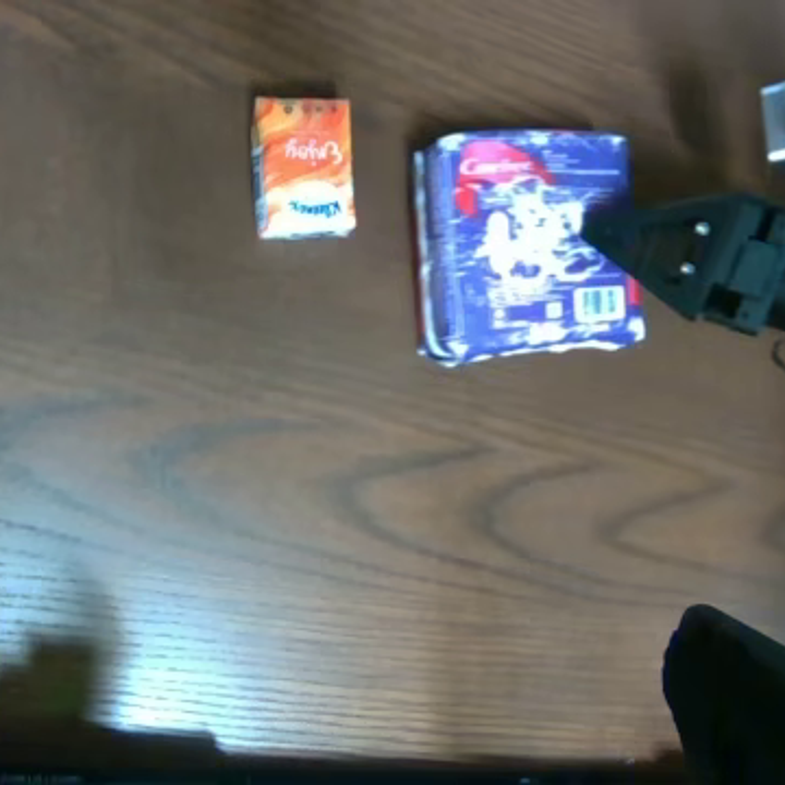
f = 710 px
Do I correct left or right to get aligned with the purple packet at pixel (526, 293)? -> right
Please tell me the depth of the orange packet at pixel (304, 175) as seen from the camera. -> 0.389 m
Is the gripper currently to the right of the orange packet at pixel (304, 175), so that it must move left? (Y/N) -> Y
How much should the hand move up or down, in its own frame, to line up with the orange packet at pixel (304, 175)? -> 0.008 m up
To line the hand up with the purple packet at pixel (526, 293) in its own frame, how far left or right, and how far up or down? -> 0.115 m right, 0.054 m down
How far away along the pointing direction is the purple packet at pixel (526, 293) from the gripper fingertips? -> 0.317 m
